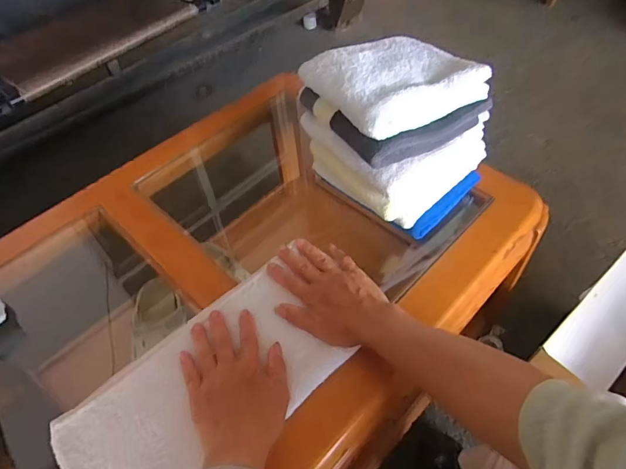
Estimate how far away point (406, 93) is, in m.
0.52
